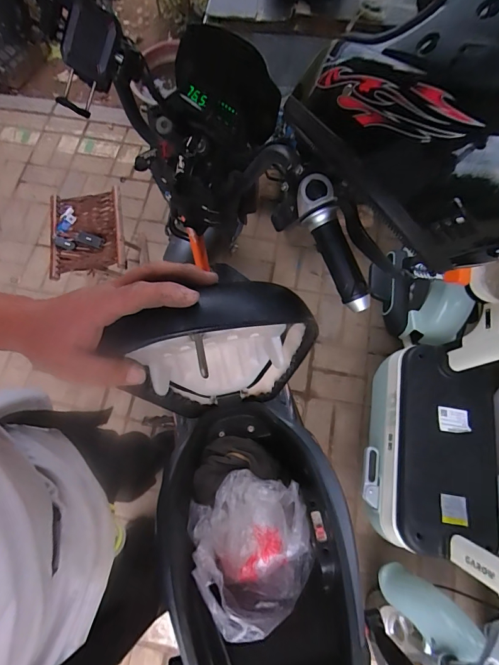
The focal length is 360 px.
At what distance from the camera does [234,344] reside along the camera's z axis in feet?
2.13

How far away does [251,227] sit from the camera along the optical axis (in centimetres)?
147.9

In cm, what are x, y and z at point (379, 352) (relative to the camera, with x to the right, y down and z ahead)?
(45.6, 7.2, 129.6)

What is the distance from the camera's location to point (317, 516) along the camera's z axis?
557mm

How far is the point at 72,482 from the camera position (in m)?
0.40

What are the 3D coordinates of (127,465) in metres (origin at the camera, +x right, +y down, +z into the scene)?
(-0.352, 0.383, 1.046)

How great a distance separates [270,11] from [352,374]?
1363 millimetres

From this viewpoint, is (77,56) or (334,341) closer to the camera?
(77,56)

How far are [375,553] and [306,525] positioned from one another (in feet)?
2.22

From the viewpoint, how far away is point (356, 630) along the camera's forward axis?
455 millimetres

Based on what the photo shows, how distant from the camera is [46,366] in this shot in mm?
264

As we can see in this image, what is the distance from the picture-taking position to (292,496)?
583mm

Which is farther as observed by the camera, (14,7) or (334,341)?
(334,341)

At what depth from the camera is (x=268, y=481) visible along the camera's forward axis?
601 mm

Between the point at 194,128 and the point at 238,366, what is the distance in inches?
16.59

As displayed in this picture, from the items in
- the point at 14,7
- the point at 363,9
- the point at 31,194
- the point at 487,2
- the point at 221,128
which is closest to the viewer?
the point at 487,2

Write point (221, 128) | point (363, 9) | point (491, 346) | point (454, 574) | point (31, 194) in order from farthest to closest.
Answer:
point (31, 194), point (363, 9), point (454, 574), point (491, 346), point (221, 128)

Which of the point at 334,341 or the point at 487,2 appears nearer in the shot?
the point at 487,2

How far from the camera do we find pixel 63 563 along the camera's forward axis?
353 mm

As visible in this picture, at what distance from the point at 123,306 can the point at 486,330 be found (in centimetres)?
89.9

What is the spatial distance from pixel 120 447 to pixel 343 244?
36.60 inches

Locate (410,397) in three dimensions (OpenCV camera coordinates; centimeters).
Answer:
(41.0, 16.6, 94.5)

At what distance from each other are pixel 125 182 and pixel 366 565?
1671 millimetres
